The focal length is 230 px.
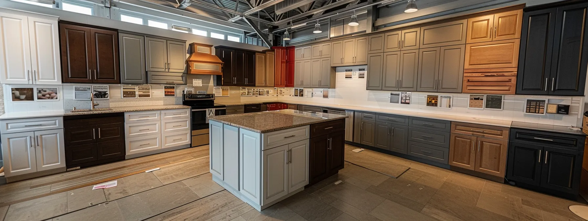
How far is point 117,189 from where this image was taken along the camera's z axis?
3.10 m

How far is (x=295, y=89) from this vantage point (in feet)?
24.3

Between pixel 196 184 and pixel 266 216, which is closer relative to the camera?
pixel 266 216

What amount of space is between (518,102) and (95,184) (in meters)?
6.48

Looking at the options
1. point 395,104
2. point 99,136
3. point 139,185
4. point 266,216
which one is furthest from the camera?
point 395,104

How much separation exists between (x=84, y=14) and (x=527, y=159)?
24.7ft

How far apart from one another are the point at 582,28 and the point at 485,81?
1.17 m

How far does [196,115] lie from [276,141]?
3264mm

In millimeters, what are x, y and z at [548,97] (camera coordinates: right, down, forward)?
(3814, -194, 3504)

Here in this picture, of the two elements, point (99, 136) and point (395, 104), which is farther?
point (395, 104)

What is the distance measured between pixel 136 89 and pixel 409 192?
5426mm

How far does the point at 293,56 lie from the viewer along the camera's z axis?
706 centimetres

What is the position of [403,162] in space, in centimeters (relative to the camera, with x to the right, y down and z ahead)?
(203, 97, 434)

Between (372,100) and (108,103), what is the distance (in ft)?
18.5

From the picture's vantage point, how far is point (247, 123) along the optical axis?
2.78 m

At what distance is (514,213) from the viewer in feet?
8.68

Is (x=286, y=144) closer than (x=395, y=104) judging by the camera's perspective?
Yes

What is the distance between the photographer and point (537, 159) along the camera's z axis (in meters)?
3.15

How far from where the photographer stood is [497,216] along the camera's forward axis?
2582mm

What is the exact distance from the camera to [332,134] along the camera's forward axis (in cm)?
340

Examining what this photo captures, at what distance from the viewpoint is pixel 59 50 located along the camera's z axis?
12.6 feet

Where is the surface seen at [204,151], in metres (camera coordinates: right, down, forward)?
(-1.88, 0.86, 4.91)

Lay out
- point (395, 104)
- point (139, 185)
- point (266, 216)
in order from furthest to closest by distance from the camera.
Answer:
point (395, 104), point (139, 185), point (266, 216)
